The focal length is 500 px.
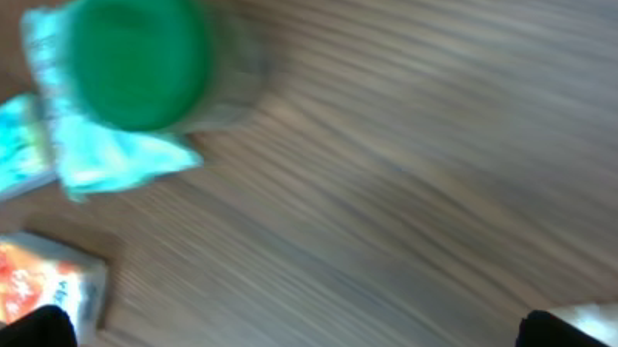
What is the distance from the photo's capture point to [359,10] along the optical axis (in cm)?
24.7

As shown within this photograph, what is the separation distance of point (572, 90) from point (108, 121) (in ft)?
0.657

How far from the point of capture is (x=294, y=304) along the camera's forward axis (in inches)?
10.96

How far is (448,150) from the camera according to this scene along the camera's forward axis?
243mm

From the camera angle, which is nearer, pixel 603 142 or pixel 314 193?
pixel 603 142

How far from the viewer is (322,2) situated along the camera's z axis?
0.827 ft

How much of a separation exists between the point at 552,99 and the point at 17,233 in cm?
32.3

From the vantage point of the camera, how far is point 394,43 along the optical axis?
0.800 ft

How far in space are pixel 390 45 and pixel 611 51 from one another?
0.096m

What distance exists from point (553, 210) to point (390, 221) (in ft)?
0.247

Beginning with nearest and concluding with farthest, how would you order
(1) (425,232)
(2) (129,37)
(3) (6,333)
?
1. (3) (6,333)
2. (2) (129,37)
3. (1) (425,232)

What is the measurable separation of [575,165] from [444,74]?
0.071 metres

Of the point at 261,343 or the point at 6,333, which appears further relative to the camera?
the point at 261,343

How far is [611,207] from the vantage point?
22.4 cm

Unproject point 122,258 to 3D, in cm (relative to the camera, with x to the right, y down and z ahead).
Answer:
(-11.6, 5.3, 31.2)

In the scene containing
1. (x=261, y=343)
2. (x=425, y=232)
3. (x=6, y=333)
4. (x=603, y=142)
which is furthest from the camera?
(x=261, y=343)

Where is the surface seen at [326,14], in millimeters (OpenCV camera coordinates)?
(9, -81, 252)

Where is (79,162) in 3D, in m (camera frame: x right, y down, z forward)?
(-0.123, -0.006, 0.266)

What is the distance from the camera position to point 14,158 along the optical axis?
0.294m

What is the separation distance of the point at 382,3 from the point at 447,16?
3.2 cm

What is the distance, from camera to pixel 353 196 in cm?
26.0

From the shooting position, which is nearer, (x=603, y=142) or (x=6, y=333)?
(x=6, y=333)

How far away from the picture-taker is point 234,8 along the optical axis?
0.268m
